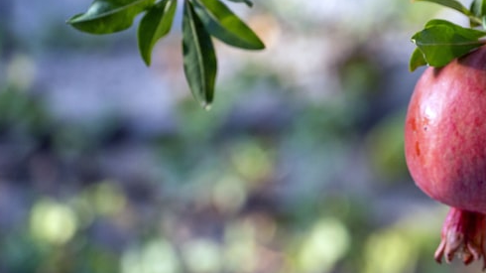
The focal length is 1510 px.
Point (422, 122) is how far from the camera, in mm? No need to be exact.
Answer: 663
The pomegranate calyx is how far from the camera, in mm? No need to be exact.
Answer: 697
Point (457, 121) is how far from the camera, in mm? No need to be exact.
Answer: 649
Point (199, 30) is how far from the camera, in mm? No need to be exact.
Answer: 721
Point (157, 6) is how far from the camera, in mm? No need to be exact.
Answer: 721
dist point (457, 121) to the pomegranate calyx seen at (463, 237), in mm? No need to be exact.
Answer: 73
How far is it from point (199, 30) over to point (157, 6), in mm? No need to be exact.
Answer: 23
